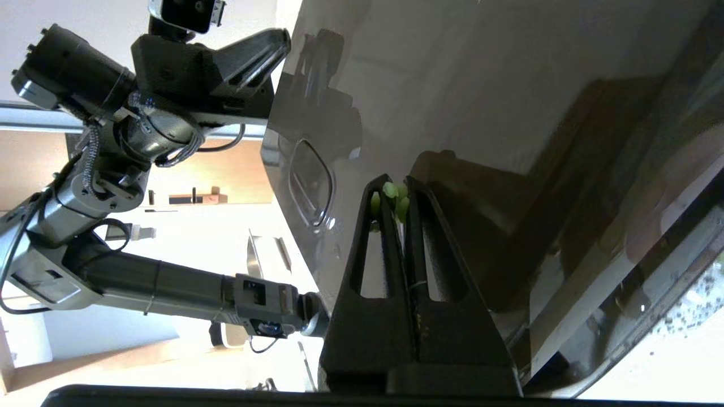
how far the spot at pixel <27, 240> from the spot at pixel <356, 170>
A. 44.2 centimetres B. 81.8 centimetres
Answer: A. 44.2 centimetres
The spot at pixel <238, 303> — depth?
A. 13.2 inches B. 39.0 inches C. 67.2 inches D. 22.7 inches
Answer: D. 22.7 inches
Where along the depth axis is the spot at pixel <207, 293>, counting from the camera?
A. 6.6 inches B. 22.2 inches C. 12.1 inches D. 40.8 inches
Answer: B. 22.2 inches
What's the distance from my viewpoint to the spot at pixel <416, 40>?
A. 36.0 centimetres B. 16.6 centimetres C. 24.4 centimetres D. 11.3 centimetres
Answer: B. 16.6 centimetres
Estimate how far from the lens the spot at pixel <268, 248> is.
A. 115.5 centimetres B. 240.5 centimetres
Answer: A. 115.5 centimetres
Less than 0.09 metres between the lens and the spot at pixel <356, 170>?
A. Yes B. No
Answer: B. No
